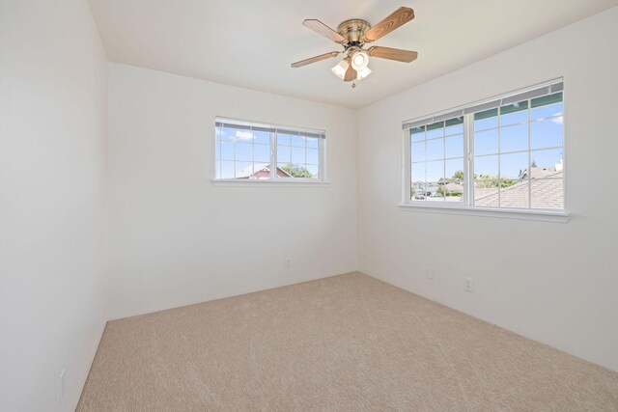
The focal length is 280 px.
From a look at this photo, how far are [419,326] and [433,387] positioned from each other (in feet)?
2.67

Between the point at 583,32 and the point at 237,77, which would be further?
the point at 237,77

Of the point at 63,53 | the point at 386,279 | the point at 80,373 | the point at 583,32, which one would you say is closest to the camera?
the point at 63,53

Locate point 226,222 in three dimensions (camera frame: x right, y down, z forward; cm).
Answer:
(-94, 19, 322)

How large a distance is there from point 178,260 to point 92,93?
5.49 ft

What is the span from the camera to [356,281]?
377 cm

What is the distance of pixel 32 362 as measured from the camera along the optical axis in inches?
41.3

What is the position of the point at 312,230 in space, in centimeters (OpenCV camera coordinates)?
(5, 32, 380)

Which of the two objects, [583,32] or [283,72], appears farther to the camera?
[283,72]

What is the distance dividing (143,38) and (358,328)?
9.76 ft

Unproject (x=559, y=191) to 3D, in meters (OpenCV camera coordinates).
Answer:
(1.98, -0.11, 2.24)

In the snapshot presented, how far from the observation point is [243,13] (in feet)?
6.31

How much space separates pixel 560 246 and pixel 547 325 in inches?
25.1

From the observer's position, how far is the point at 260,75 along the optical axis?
2910 mm

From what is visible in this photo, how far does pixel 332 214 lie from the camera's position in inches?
157

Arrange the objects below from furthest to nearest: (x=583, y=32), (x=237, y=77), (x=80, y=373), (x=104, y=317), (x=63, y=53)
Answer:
(x=237, y=77) > (x=104, y=317) > (x=583, y=32) > (x=80, y=373) > (x=63, y=53)

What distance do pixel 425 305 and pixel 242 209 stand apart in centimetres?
226

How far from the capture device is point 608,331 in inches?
75.8

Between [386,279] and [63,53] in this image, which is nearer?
[63,53]

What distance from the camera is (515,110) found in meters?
2.49

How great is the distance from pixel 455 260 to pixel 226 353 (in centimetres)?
231

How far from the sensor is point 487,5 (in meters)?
1.85

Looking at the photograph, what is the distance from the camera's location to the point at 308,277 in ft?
12.4
